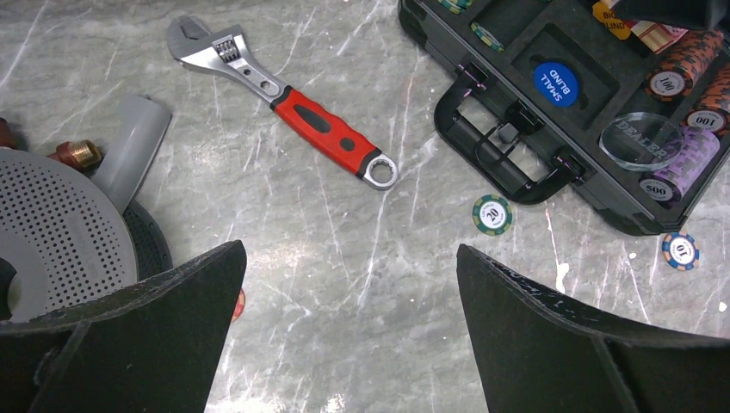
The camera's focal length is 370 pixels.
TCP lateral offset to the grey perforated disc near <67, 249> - 19.5 cm left
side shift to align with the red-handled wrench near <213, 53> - 13.6 cm left
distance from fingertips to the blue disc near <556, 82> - 31.4 cm
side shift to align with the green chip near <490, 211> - 12.7 cm right
